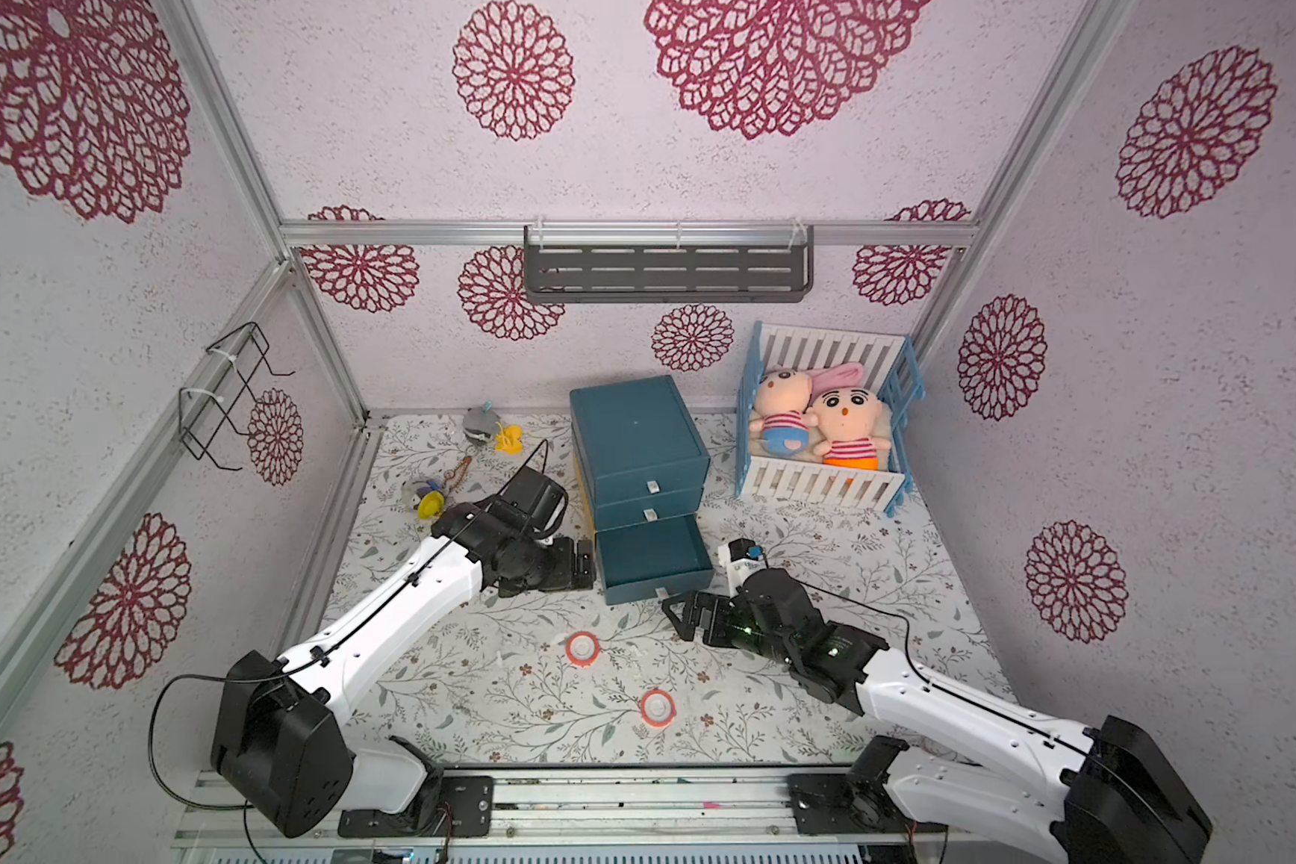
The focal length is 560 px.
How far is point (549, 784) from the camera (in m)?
0.787
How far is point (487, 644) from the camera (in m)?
0.910
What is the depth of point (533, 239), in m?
0.948
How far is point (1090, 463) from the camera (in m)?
0.768
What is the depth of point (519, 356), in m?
1.179
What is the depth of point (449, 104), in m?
0.815
